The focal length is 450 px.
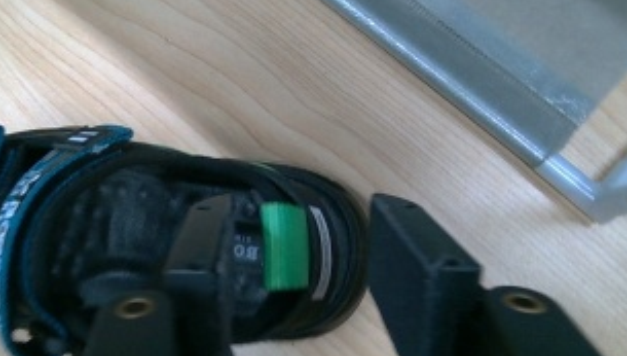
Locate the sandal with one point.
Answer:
[128,233]

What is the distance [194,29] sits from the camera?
0.702ft

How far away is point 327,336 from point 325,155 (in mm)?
79

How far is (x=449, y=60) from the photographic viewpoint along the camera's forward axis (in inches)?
8.38

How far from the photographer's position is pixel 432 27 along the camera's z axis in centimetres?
21.7

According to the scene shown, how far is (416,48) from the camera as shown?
0.699ft

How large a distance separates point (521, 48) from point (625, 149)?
2.46 inches

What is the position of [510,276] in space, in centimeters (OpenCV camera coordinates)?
(8.3, 4.2, 19.8)

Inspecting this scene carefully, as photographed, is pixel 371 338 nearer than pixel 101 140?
No

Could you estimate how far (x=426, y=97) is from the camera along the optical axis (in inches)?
8.34

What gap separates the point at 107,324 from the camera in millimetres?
61

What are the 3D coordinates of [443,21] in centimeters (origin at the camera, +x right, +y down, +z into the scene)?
(5.9, -7.2, 21.8)

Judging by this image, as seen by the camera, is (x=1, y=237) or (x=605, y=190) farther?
(x=605, y=190)

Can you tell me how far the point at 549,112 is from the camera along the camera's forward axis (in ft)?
0.692

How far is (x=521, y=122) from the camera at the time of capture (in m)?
0.208

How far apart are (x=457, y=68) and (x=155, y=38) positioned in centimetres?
14.2

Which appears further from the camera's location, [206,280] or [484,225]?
[484,225]

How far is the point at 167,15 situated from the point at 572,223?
8.17 inches
